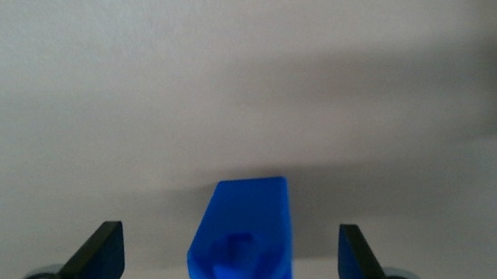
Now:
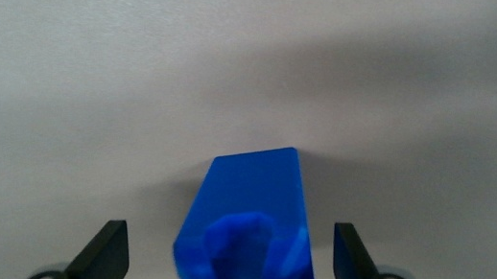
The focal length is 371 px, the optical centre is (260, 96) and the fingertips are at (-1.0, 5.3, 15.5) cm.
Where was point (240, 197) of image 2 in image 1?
[240, 216]
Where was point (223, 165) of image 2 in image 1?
[225, 189]
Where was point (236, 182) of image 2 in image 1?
[237, 202]
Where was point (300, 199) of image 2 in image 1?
[285, 221]
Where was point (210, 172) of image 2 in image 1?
[215, 194]
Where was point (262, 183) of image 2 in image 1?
[257, 205]
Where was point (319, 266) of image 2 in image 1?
[301, 272]
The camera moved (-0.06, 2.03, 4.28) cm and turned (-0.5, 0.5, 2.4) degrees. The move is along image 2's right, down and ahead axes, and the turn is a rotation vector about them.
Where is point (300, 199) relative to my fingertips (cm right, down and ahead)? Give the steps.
Match in image 1: (285, 221)
Lens distortion: small
Without the rotation = (285, 221) rotated by (0.5, -0.5, -2.4) degrees = (287, 216)
Disparity in y = 216 - 199 = 17 px
Pixels from centre = 216 - 96 = 120 px
Depth = (focal length * move down - pixels from centre * move ahead) / disparity = (371 * 2.03 - 120 * 4.28) / 17 = (753.13 - 513.6) / 17 = 239.53 / 17 = 14.1 cm
Right of the camera = (x - centre x) * depth / focal length = (300 - 260) * 14.1 / 371 = 1.5 cm
Down from the camera = (y - centre y) * depth / focal length = (199 - 96) * 14.1 / 371 = 3.9 cm
From the fingertips = (right, down, depth) - fingertips = (1.5, 3.9, 14.1) - (-1.0, 5.3, 15.5) = (2.5, -1.4, -1.4) cm
Would the fingertips close on that exact spot? maybe
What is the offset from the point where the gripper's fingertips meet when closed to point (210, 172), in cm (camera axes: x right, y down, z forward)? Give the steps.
Match in image 1: (215, 194)
Lens distortion: small, but the point shifts too little to triangulate reliably
Estimated depth ~ 17.6 cm
Right of the camera = (x - centre x) * depth / focal length = (210 - 260) * 17.6 / 371 = -2.4 cm
Down from the camera = (y - centre y) * depth / focal length = (172 - 96) * 17.6 / 371 = 3.6 cm
From the fingertips = (right, down, depth) - fingertips = (-2.4, 3.6, 17.6) - (-1.0, 5.3, 15.5) = (-1.4, -1.7, 2.1) cm
Would the fingertips close on that exact spot? no
